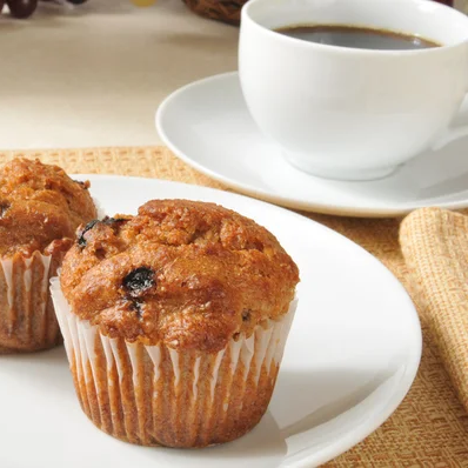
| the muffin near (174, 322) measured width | 0.072 meters |
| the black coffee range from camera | 0.639 meters |
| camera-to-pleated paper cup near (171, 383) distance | 0.435 meters |
